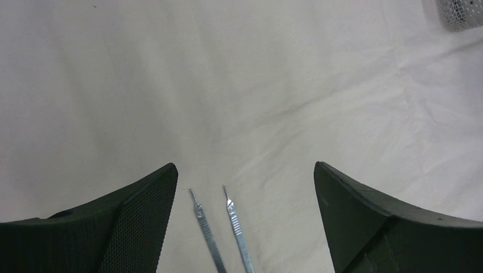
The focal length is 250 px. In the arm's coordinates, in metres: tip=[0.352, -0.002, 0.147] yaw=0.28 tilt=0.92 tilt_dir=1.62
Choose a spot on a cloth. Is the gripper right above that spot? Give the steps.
Cloth: pixel (240, 89)
Where the gripper would land: (211, 155)
Gap right in the image ≈ 0.032 m
Gap up in the image ≈ 0.075 m
Image right, in the arm's axes = (cos(yaw), sin(yaw)) = (cos(0.28), sin(0.28)) = (0.961, 0.276)
Image up, in the arm's axes = (-sin(yaw), cos(yaw)) = (-0.276, 0.961)
Move = gap right × image right + gap up × image up = 0.032 × (0.961, 0.276) + 0.075 × (-0.276, 0.961) = (0.010, 0.081) m
Goal = tip + move = (0.352, -0.002) + (0.010, 0.081) = (0.362, 0.079) m
Distance to move = √(0.010² + 0.081²) = 0.082 m
Lined up (within 0.02 m)? 0.082 ≥ 0.02, so no
